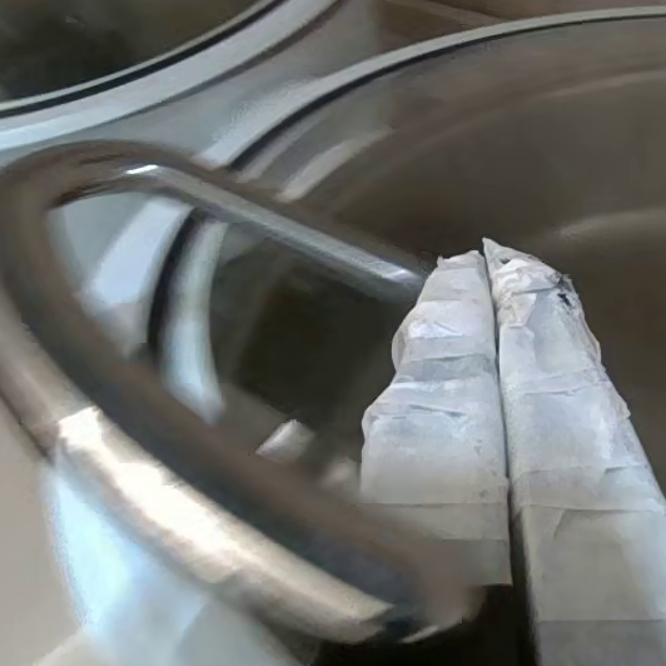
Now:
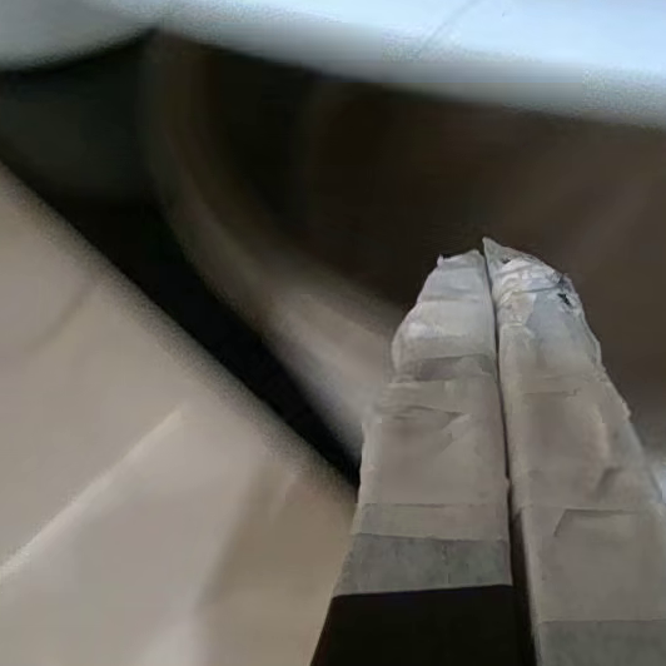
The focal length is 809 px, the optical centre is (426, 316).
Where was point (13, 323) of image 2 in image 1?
out of view
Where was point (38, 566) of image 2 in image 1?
out of view
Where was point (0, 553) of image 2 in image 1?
out of view
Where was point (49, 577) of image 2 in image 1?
out of view
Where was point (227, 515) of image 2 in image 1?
out of view
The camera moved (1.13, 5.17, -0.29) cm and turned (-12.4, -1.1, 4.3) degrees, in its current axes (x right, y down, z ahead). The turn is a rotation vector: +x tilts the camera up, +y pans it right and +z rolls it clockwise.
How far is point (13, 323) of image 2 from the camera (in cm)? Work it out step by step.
Same point in image 1: out of view, so can't triangulate
Depth ≈ 33.6 cm
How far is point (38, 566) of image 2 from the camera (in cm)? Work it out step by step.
Same point in image 1: out of view, so can't triangulate
Depth ≈ 26.2 cm
